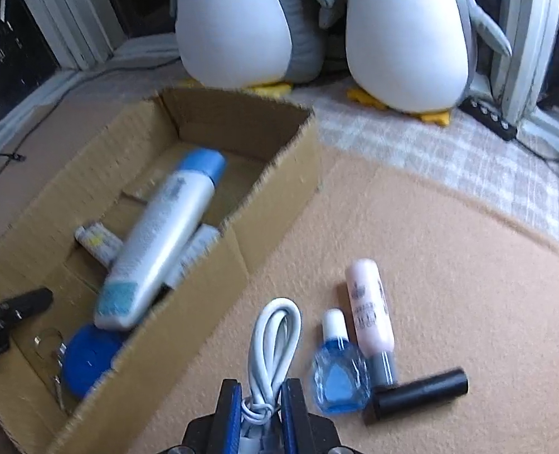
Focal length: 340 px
A straight line from the lotion bottle at 159,243 to the tan mat at 510,304 would be 0.222 m long.
Straight-line distance, the pale pink bottle at 370,310 to pixel 39,320: 0.242 m.
By my estimate, the cardboard box at 169,270 is 0.189 m from the camera.
Pixel 2,396 and the black cylinder at 421,393 are 0.235 m apart.
The real-world distance between pixel 243,121 and the cardboard box at 169,270 is approximately 0.138 m.
